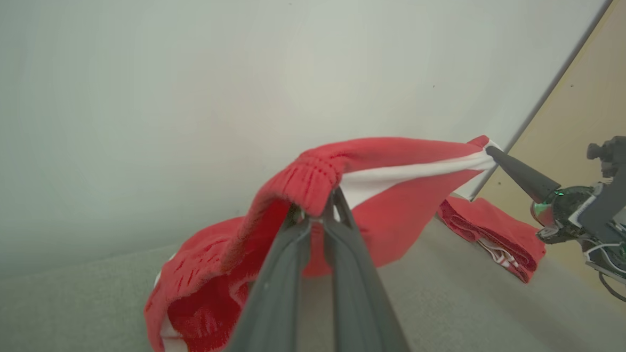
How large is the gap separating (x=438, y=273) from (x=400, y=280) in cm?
8.4

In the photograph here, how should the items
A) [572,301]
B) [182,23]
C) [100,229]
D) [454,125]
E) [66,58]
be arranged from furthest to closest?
1. [454,125]
2. [572,301]
3. [100,229]
4. [182,23]
5. [66,58]

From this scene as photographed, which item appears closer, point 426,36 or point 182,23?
point 182,23

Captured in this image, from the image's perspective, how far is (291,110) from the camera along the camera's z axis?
0.432 meters

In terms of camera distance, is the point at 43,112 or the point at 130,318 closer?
the point at 130,318

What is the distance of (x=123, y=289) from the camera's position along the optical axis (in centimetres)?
22.1

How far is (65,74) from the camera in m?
0.254

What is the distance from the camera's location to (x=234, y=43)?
0.334 m

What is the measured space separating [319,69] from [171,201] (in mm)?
312

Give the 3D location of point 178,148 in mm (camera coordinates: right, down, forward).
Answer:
(-186, -39, 356)

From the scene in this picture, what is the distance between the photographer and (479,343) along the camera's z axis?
0.956ft

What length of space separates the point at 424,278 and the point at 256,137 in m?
0.336

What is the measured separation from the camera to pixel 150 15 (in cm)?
27.2

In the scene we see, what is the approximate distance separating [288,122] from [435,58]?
38.0 cm

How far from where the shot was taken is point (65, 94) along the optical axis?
26.1 centimetres

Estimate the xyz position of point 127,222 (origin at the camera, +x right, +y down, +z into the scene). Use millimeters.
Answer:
(-266, 66, 361)

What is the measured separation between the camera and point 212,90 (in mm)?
346
